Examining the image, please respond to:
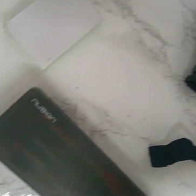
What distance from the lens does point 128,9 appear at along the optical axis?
8.61 inches

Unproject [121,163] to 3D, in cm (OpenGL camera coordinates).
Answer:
(2.5, -7.1, -22.9)

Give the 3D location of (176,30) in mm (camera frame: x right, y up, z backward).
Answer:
(87, 75, -235)

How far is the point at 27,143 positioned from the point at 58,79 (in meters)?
0.067

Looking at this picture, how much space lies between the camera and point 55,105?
0.618ft

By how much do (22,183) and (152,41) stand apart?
0.651 feet

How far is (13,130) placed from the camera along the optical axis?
7.06 inches

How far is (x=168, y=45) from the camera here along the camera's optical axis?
233mm

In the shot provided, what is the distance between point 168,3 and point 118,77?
0.098 metres

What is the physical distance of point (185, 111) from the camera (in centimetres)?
24.6

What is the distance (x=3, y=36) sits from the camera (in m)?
0.190

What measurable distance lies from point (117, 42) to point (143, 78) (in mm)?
48

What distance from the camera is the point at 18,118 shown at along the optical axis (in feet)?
0.591

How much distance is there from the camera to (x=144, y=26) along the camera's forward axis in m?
0.225
